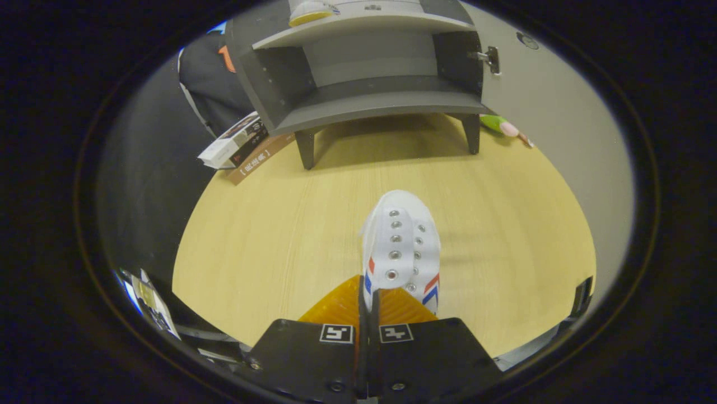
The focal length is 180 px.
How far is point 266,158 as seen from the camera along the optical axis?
37.3 centimetres

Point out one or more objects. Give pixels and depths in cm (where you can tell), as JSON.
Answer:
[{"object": "metal hinge", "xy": [488, 58]}, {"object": "white shoe", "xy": [400, 247]}, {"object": "tabletop", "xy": [269, 235], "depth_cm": 24.7}, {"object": "cabinet", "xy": [363, 73], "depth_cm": 31.0}]

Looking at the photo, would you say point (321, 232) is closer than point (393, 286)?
No

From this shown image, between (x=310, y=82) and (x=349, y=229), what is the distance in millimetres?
374

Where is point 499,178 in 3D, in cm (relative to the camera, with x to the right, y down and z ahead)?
(21.8, -5.8, 23.4)

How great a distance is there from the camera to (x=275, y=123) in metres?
0.220

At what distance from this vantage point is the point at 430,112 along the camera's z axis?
197 mm

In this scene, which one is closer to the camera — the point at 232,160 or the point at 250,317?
the point at 250,317

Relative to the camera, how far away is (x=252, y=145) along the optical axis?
35.4 centimetres

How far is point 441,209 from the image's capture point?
223 mm

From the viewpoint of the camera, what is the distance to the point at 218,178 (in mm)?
403

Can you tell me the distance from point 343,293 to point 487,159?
0.322 meters

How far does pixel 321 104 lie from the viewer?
240 mm

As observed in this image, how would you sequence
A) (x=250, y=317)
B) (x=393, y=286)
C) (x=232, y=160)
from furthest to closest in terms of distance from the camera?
(x=232, y=160) > (x=250, y=317) > (x=393, y=286)

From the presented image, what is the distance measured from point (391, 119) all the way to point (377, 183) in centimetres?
22.4

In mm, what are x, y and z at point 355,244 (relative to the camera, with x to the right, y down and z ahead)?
(-11, 49, 215)

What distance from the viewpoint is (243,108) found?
1.517ft

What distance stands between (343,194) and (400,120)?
25.6 cm
